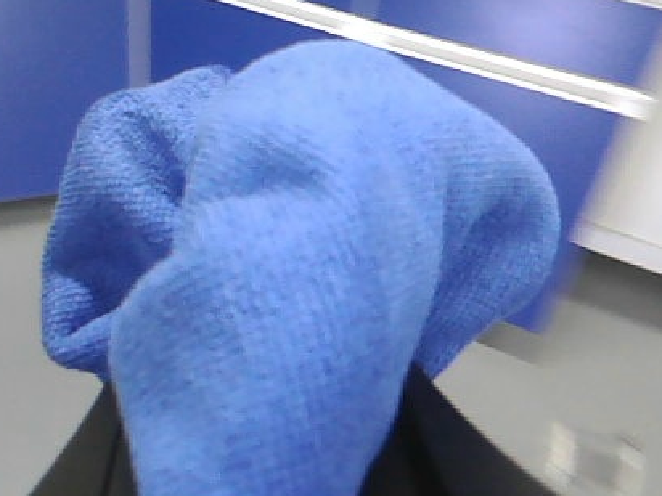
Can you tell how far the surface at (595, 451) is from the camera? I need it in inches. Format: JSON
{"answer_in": 53.4}

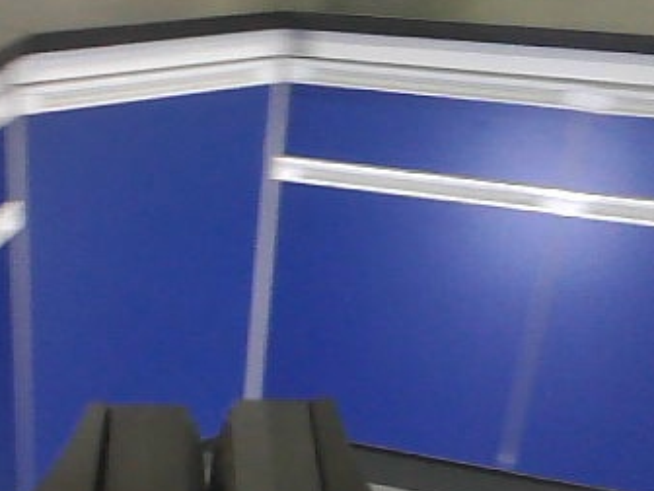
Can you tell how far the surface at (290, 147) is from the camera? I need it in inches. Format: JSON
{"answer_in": 53.7}

